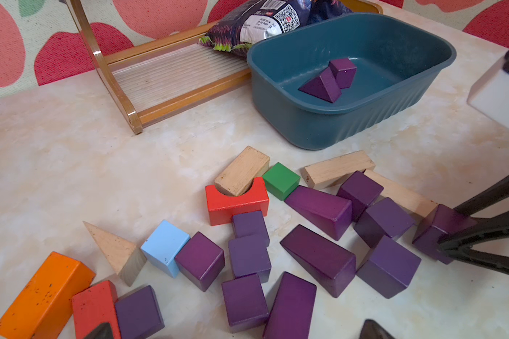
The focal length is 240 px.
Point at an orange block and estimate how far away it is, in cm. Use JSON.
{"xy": [31, 324], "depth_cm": 17.0}
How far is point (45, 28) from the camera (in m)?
0.391
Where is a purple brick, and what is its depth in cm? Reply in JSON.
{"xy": [325, 259], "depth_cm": 20.1}
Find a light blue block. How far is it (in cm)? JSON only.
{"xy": [169, 238], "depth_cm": 20.4}
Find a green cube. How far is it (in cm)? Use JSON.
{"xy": [280, 178], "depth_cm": 25.6}
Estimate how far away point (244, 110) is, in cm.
34.8
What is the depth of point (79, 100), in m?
0.373
